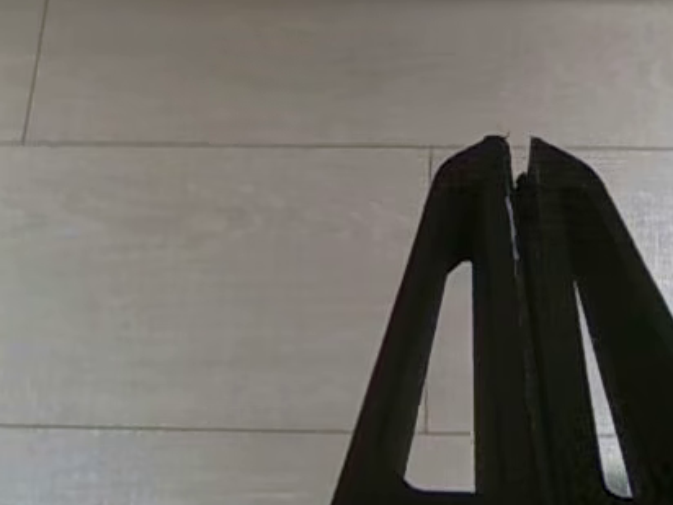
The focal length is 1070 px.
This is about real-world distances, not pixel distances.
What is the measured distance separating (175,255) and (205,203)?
0.136 ft

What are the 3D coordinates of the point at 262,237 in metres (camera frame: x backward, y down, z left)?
(-0.726, -0.011, 0.049)

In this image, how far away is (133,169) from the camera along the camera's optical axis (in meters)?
0.75

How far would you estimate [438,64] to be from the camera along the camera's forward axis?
0.75 meters

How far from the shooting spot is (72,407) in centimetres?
70.2

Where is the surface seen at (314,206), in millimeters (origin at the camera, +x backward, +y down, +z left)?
(-729, -32, 14)

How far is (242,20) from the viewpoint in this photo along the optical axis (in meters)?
0.78

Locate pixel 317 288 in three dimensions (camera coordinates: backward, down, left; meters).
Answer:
(-0.711, 0.023, 0.012)

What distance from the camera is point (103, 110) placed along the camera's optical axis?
30.18 inches

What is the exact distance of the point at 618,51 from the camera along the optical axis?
0.74 m

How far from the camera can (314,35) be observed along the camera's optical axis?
76.9 centimetres

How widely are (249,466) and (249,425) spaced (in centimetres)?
2.6

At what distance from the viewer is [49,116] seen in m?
0.77

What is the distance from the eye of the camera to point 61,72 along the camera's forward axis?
77.9 cm
